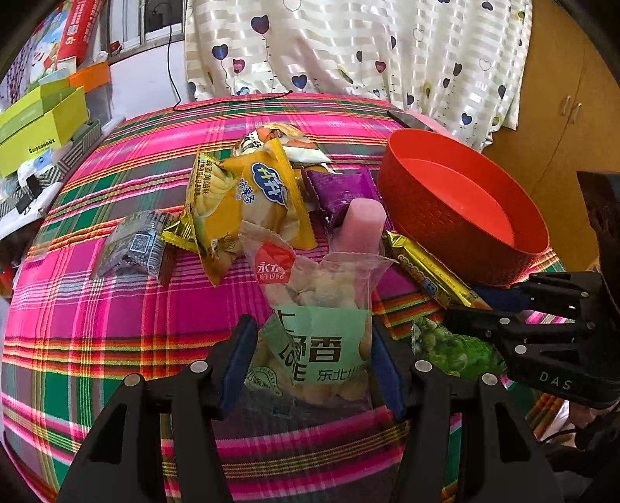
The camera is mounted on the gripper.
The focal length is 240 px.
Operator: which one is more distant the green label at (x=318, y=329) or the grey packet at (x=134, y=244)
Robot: the grey packet
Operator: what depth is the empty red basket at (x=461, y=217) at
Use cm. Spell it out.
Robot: fourteen centimetres
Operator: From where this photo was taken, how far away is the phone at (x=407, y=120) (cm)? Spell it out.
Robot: forty-three centimetres
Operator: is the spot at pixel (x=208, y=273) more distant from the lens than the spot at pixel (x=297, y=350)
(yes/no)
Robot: yes
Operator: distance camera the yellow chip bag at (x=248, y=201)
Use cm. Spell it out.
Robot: fourteen centimetres
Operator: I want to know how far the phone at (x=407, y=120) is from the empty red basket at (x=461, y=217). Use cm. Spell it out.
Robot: forty-two centimetres
